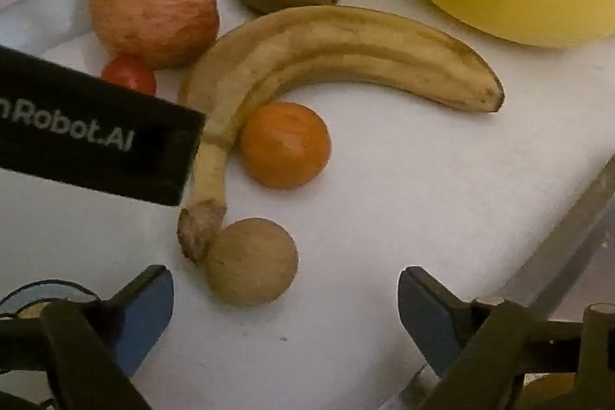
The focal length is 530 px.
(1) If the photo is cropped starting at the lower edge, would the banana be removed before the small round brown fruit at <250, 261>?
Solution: no
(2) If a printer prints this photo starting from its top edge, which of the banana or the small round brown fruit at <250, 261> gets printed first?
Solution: the banana
